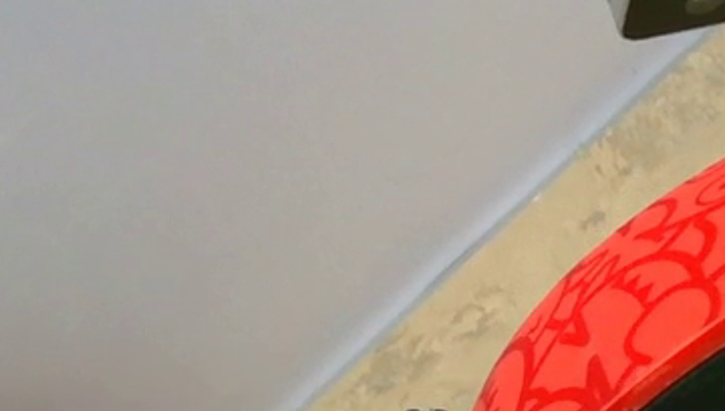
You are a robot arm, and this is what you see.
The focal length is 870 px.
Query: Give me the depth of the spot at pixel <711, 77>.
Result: 73.6 centimetres
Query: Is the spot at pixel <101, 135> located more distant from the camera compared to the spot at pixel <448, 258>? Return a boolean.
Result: False
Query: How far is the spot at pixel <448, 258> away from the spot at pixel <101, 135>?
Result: 29.2 centimetres
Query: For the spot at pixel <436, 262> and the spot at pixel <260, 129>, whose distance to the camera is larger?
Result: The spot at pixel <436, 262>
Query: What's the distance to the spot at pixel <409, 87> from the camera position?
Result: 68.8 centimetres
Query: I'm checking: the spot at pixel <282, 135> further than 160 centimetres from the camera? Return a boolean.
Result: False
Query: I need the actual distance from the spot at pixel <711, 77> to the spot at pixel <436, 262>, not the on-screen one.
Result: 29.4 centimetres
